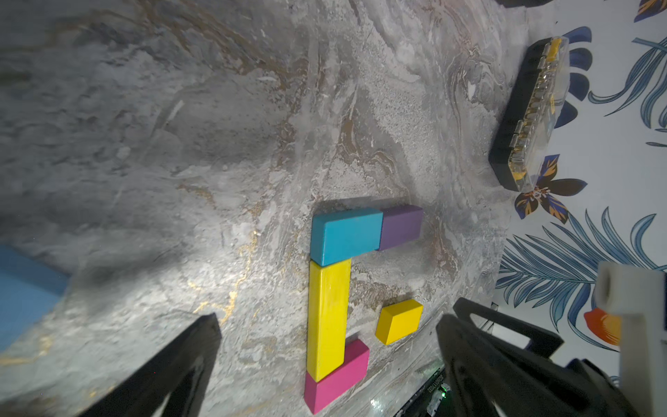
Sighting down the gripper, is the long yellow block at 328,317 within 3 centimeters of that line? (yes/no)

no

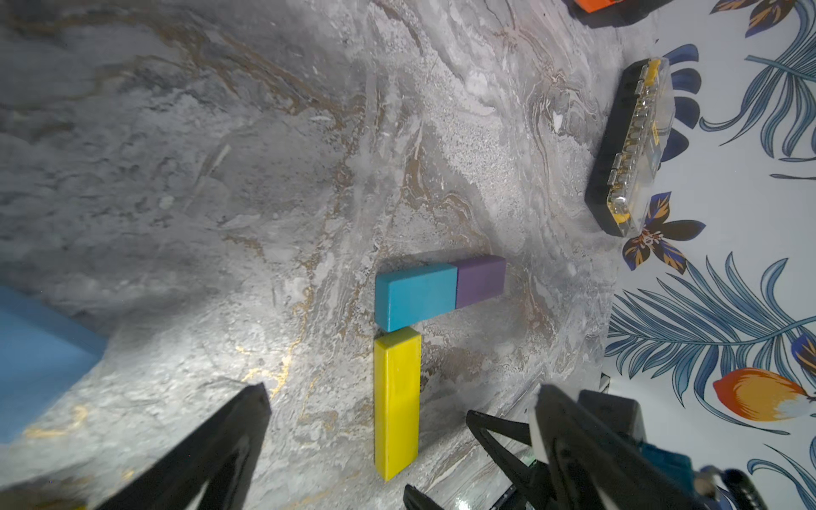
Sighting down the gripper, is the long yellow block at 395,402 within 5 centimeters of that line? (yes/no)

no

